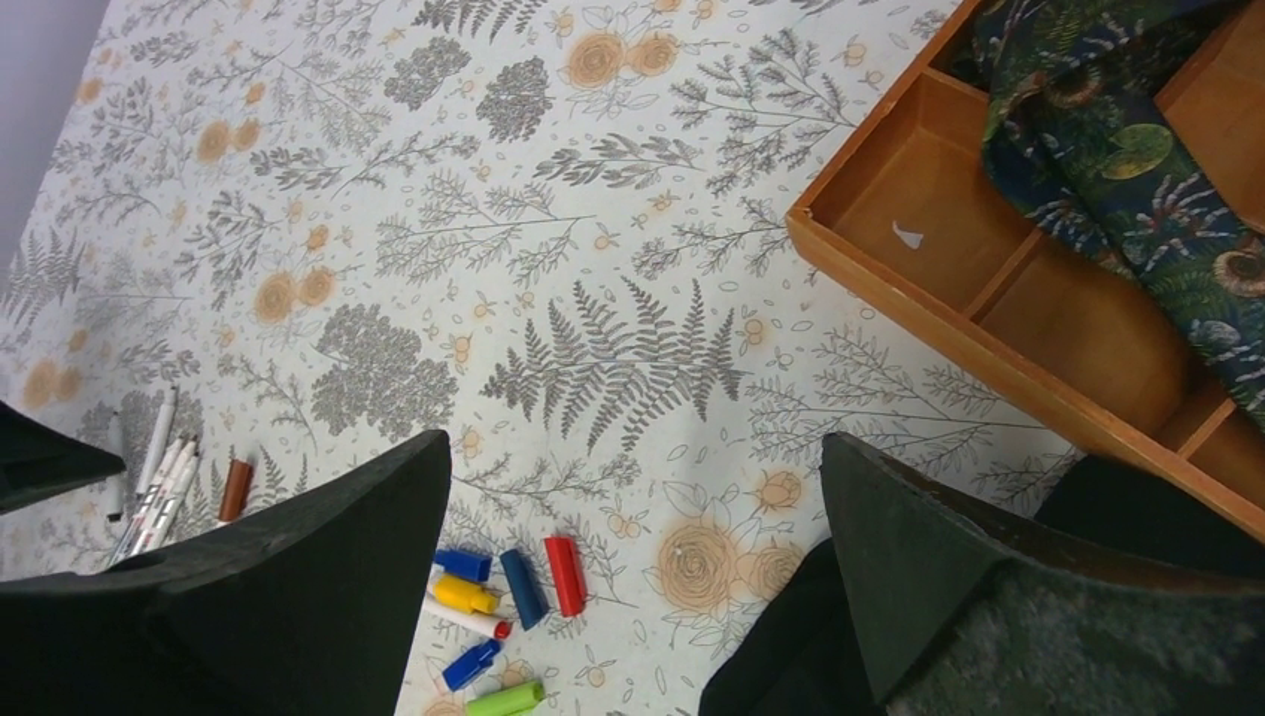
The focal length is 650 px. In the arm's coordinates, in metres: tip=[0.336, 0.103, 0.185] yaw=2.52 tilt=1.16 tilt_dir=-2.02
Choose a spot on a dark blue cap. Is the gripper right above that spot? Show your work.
Dark blue cap: at (524, 589)
Going straight down, the gripper lands at: (777, 486)
Gap right in the image ~ -0.133 m
Gap up in the image ~ -0.052 m
Image right, in the arm's axes = (cos(yaw), sin(yaw)) = (cos(2.52), sin(2.52)) = (-0.813, 0.582)
Image up, in the arm's axes = (-sin(yaw), cos(yaw)) = (-0.582, -0.813)
Move = gap right * image right + gap up * image up = -0.133 * (-0.813, 0.582) + (-0.052) * (-0.582, -0.813) = (0.138, -0.035) m
New position = tip + move = (0.336, 0.103) + (0.138, -0.035) = (0.474, 0.068) m
Distance to move = sqrt(0.138**2 + (-0.035)**2) = 0.142 m
Lined up (within 0.02 m)? 0.142 >= 0.02, so no
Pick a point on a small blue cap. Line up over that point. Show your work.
Small blue cap: at (467, 566)
Going straight down, the gripper lands at: (777, 486)
Gap right in the image ~ -0.169 m
Gap up in the image ~ -0.041 m
Image right, in the arm's axes = (cos(yaw), sin(yaw)) = (cos(2.52), sin(2.52)) = (-0.813, 0.582)
Image up, in the arm's axes = (-sin(yaw), cos(yaw)) = (-0.582, -0.813)
Move = gap right * image right + gap up * image up = -0.169 * (-0.813, 0.582) + (-0.041) * (-0.582, -0.813) = (0.161, -0.065) m
New position = tip + move = (0.336, 0.103) + (0.161, -0.065) = (0.497, 0.038) m
Distance to move = sqrt(0.161**2 + (-0.065)**2) = 0.174 m
Lined up to begin with (within 0.02 m)? 0.174 >= 0.02, so no
